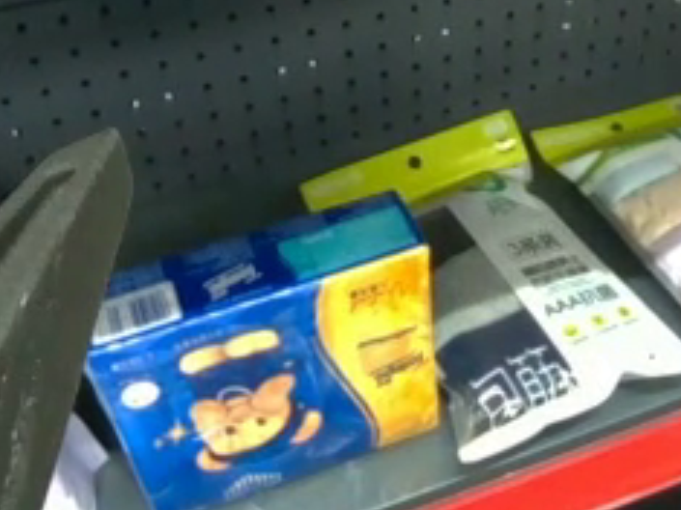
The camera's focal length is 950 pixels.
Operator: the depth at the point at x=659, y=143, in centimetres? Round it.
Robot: 64 cm.
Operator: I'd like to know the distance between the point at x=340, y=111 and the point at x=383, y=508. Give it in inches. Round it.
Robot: 11 in.
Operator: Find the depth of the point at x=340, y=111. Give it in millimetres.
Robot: 648 mm.
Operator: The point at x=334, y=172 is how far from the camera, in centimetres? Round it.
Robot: 66 cm.
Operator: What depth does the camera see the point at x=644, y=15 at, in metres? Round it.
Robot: 0.66 m.
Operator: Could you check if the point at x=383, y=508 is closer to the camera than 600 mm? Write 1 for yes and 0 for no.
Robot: 1
